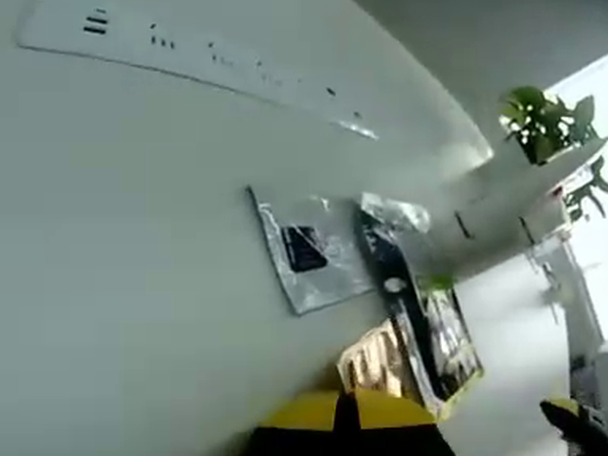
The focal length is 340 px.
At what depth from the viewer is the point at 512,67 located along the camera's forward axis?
176.9 cm

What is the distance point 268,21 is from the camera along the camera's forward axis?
0.275m

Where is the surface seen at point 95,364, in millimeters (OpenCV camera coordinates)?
(-62, 39, 79)

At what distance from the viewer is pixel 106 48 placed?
13.0cm

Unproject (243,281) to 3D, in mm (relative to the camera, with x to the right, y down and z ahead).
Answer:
(-25, 21, 132)

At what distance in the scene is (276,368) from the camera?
4.81 inches

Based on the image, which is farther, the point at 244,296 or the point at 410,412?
the point at 244,296

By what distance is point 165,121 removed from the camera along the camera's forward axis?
0.461 ft

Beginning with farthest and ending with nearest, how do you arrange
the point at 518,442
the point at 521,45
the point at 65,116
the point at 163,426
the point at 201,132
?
the point at 521,45
the point at 518,442
the point at 201,132
the point at 65,116
the point at 163,426

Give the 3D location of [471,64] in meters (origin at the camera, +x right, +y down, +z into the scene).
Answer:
(1.151, -1.179, 1.958)

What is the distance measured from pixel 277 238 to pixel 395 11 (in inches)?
113.58

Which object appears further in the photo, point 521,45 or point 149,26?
point 521,45

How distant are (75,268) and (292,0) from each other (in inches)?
16.27

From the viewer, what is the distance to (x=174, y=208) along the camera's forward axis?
12.5cm

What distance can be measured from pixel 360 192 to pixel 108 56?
183mm

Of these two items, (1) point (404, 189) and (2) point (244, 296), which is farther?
(1) point (404, 189)

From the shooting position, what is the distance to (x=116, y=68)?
0.131 meters

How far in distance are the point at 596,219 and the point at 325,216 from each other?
2.318m

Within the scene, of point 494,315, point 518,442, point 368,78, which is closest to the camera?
point 518,442

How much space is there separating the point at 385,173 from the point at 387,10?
278.1 cm

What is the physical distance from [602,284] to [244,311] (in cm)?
245.8

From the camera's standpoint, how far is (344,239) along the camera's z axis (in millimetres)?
194

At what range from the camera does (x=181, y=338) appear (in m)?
0.103
